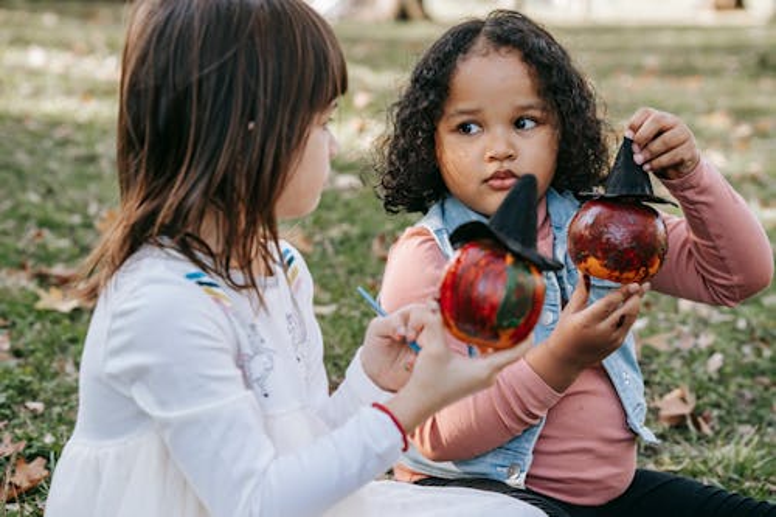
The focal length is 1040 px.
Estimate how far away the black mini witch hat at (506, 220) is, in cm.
169.3
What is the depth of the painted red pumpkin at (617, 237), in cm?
212.1
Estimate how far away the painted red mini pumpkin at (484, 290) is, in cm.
171.1
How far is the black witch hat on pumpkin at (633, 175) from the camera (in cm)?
214.3
